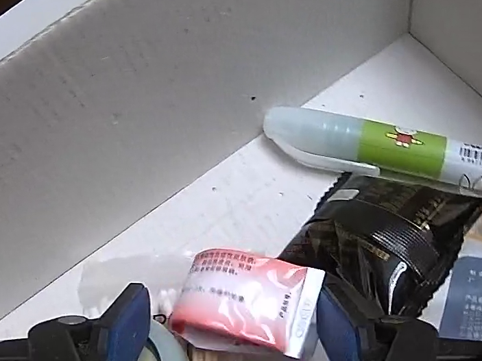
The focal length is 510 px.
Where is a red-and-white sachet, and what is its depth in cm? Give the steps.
Position in the image: (247, 309)
Endpoints: (235, 351), (255, 253)
Size in pixels = sqrt((255 - 235)**2 + (351 - 253)**2) = 100 px
Real size ~ 3.3 cm
Depth = focal length * real size / size in pixels = 510 * 3.3 / 100 = 16.8 cm
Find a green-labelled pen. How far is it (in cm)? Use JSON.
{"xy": [411, 148], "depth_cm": 19.7}
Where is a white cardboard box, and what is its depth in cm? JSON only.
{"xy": [103, 101], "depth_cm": 16.7}
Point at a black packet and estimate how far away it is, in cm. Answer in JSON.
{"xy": [391, 238], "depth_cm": 15.7}
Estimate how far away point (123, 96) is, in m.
0.171
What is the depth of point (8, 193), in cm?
16.9
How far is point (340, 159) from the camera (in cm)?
21.0
